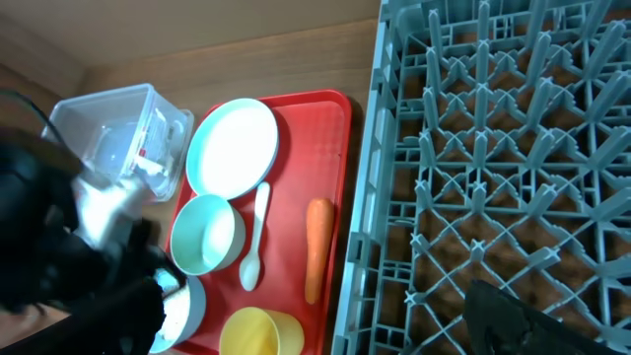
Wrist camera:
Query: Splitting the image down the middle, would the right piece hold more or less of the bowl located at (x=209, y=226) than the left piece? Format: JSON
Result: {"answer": "less"}
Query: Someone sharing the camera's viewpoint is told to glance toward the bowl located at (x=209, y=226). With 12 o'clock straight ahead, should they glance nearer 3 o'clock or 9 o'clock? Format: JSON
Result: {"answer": "9 o'clock"}
